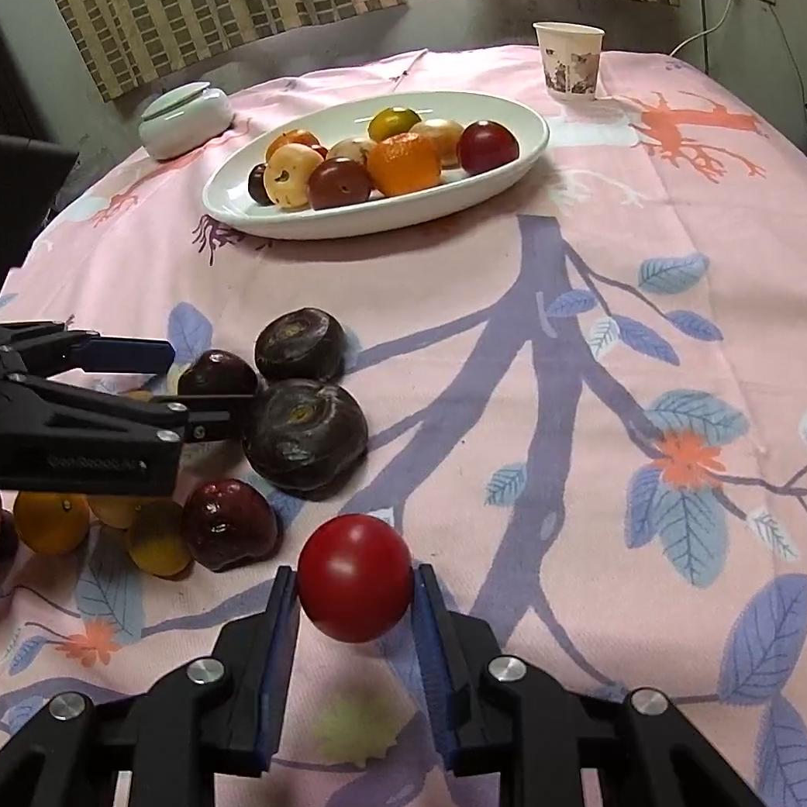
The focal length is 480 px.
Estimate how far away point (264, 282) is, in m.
0.262
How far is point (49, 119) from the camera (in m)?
1.102
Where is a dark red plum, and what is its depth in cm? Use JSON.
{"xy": [232, 523], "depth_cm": 15.2}
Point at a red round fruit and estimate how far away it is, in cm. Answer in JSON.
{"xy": [356, 588], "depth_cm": 10.7}
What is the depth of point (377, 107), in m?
0.352
